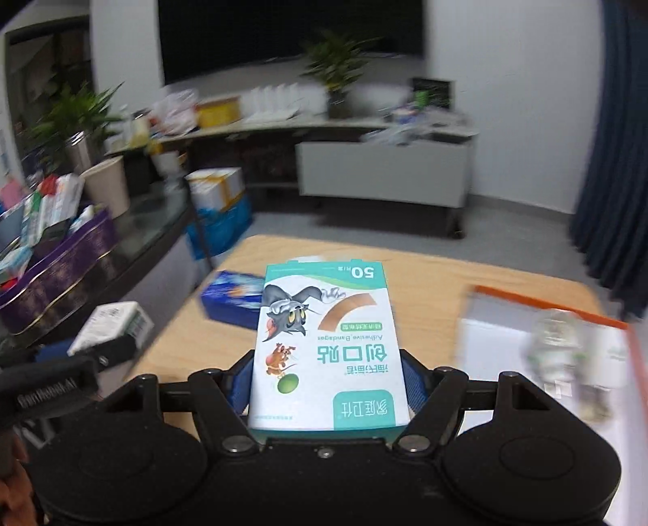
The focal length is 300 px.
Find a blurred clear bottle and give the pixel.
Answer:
(563,348)

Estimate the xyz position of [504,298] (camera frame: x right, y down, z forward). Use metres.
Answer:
(0.189, 0.015, 0.282)

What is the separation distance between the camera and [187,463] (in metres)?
0.046

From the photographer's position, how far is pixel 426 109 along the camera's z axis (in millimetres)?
1075

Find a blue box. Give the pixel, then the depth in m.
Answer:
(233, 300), 0.318 m

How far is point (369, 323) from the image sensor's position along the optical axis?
0.133 metres

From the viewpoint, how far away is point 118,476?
37mm

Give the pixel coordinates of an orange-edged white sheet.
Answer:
(527, 324)

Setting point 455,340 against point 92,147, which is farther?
point 92,147

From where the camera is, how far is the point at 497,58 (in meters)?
0.890

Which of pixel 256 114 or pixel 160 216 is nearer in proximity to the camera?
pixel 160 216

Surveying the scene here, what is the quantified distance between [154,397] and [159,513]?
0.142 ft

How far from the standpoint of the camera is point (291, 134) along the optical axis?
1.101 m

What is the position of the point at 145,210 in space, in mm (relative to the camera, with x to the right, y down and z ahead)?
(-337, -136, 477)

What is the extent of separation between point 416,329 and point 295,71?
4.475ft

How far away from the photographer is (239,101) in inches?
50.56

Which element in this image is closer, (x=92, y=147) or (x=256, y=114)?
(x=92, y=147)

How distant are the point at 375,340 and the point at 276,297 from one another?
51 mm

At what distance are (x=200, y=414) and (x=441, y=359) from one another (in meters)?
0.262

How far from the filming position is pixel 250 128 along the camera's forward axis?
1.097 m
